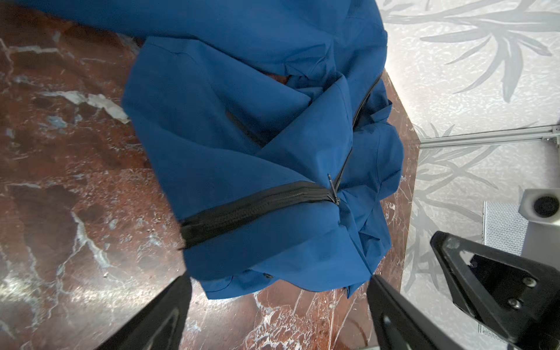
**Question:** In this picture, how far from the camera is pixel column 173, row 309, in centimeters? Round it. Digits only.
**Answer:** 8

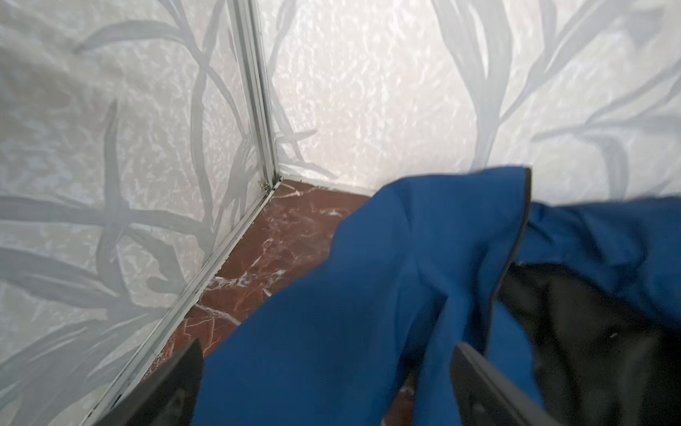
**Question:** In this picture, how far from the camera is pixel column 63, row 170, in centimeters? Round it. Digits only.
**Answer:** 24

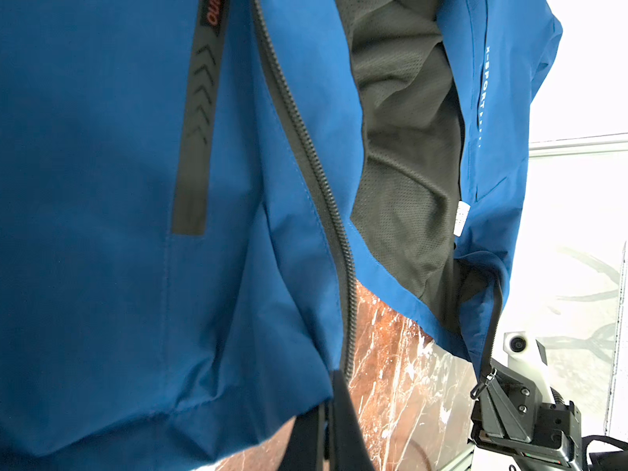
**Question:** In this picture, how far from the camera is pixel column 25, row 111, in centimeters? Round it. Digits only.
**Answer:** 8

